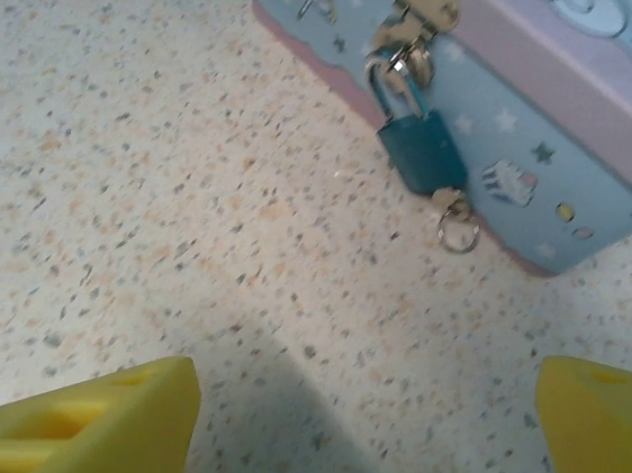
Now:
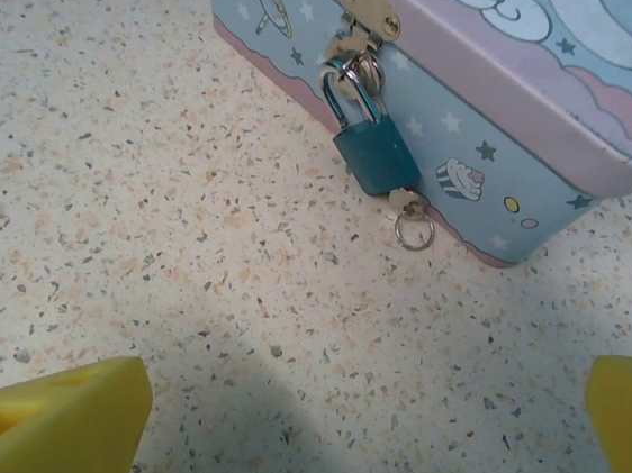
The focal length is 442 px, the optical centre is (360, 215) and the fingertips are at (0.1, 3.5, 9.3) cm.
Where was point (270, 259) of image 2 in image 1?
[307, 254]
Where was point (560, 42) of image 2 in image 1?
out of view
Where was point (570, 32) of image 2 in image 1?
out of view
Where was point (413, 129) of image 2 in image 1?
[461, 127]
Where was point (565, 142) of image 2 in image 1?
out of view
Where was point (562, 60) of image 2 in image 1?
out of view
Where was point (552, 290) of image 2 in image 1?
[600, 304]
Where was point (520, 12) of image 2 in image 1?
[592, 4]
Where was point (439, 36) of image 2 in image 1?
[502, 27]
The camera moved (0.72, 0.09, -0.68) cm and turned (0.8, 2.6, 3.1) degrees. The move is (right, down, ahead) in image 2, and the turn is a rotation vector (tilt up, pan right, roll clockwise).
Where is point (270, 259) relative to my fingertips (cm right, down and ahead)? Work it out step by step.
Same point in image 1: (307, 254)
Lens distortion: small
With the camera's turn undone = (307, 254) rotated by (-0.8, -2.6, -3.1) degrees = (289, 264)
Shift in x = 289 - 270 = 19 px
Pixels from centre = 289 - 360 = -71 px
Depth = (focal length * move right - pixels from centre * move ahead) / shift = (442 * 0.72 - (-71) * (-0.68)) / 19 = (318.24 - 48.28) / 19 = 269.96 / 19 = 14.2 cm
Right of the camera = (x - centre x) * depth / focal length = (270 - 360) * 14.2 / 442 = -2.9 cm
Down from the camera = (y - centre y) * depth / focal length = (259 - 215) * 14.2 / 442 = 1.4 cm
From the fingertips = (right, down, depth) - fingertips = (-2.9, 1.4, 14.2) - (0.1, 3.5, 9.3) = (-3.0, -2.1, 4.9) cm
Between the fingers? no
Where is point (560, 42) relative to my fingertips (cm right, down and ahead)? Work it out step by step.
Same point in image 1: out of view, so can't triangulate
Estimated depth ~ 11.6 cm
Right of the camera = (x - centre x) * depth / focal length = (560 - 360) * 11.6 / 442 = 5.2 cm
Down from the camera = (y - centre y) * depth / focal length = (42 - 215) * 11.6 / 442 = -4.5 cm
From the fingertips = (right, down, depth) - fingertips = (5.2, -4.5, 11.6) - (0.1, 3.5, 9.3) = (5.1, -8.0, 2.3) cm
Between the fingers? no
